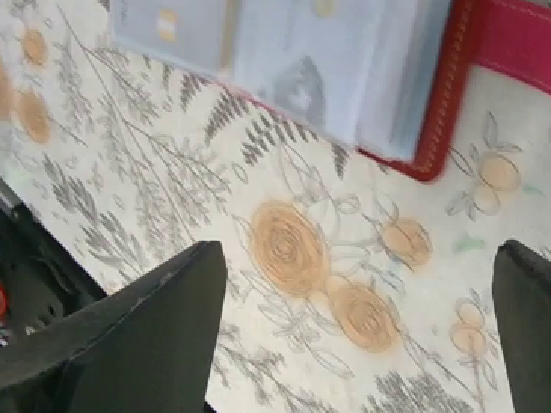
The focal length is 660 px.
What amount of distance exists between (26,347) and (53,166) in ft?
0.924

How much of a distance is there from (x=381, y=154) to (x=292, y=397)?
0.434 ft

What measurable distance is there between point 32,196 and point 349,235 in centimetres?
22.2

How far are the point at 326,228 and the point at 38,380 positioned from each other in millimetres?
173

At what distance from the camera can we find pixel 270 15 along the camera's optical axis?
0.698ft

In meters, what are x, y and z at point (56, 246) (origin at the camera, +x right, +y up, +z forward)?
(-0.122, -0.022, 0.388)

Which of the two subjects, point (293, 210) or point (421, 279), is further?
point (293, 210)

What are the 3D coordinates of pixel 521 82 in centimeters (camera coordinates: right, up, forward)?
(6.9, 3.5, 17.5)

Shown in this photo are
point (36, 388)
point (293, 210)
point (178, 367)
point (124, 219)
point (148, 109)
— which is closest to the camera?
point (36, 388)

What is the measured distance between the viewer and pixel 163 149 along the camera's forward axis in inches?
11.57

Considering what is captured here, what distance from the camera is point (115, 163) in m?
0.321

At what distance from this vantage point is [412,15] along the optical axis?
0.587 feet

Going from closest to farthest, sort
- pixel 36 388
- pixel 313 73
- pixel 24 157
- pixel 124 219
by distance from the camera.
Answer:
pixel 36 388 < pixel 313 73 < pixel 124 219 < pixel 24 157

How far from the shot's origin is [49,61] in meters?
0.331

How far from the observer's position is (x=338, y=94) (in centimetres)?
20.4

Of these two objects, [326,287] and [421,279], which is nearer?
[421,279]

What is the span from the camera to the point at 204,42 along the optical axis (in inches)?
9.27

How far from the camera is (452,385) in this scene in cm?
22.7

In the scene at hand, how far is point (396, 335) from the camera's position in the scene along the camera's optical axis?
0.777ft

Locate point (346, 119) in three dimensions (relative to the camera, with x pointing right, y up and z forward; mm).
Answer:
(23, 28, 206)

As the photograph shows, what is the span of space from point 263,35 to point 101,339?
0.147 m

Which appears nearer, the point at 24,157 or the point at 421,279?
the point at 421,279

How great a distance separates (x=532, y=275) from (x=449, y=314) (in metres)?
0.109
